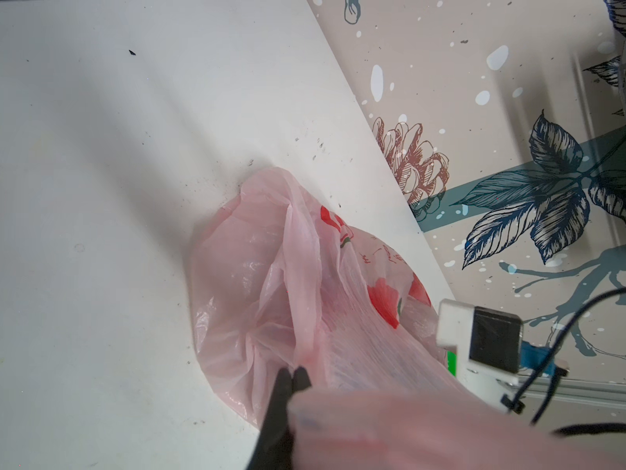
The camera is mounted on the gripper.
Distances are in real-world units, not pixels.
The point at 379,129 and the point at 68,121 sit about 574 millimeters from each other.
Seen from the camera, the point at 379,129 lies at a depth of 623 millimeters.
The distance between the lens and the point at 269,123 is 352 millimeters.
